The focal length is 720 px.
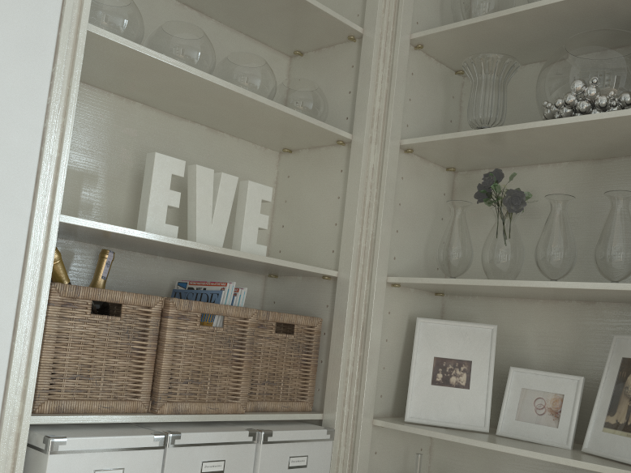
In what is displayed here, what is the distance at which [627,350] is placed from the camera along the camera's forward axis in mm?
1757

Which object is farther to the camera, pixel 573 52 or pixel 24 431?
pixel 573 52

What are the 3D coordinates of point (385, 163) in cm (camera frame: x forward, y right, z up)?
(209, 20, 21)

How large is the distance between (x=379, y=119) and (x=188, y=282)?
736mm

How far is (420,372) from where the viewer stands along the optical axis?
6.73 feet

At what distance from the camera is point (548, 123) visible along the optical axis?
1.81m

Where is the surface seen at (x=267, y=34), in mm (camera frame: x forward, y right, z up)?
(2256, -149, 627)

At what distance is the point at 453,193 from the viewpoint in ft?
7.77

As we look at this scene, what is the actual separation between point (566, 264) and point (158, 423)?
111 cm

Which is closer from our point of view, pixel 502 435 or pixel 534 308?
pixel 502 435

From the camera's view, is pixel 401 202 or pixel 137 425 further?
pixel 401 202

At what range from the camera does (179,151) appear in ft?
6.85

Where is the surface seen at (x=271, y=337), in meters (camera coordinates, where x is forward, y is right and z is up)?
(1.96, -0.12, -0.28)

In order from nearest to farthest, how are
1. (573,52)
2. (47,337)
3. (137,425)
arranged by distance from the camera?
1. (47,337)
2. (137,425)
3. (573,52)

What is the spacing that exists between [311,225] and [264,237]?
0.19 metres

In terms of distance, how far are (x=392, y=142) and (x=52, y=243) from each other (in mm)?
1054

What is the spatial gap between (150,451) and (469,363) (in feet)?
3.11

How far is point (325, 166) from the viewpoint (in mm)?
2216

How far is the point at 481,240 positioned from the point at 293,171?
0.64 meters

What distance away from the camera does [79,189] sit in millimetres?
1861

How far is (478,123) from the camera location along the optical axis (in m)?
2.09

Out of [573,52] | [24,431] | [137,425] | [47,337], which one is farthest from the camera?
[573,52]

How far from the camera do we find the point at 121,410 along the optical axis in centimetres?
159
